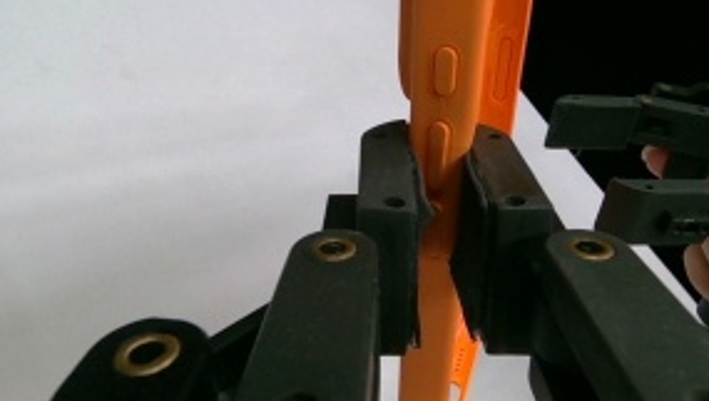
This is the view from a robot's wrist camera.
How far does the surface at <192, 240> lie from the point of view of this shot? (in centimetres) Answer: 25.5 cm.
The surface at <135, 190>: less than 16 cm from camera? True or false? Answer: False.
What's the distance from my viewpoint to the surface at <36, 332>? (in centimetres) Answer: 20.2 cm.
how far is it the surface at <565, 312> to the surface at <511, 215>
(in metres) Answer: 0.018 m.
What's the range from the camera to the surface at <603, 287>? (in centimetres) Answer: 6.5 cm.
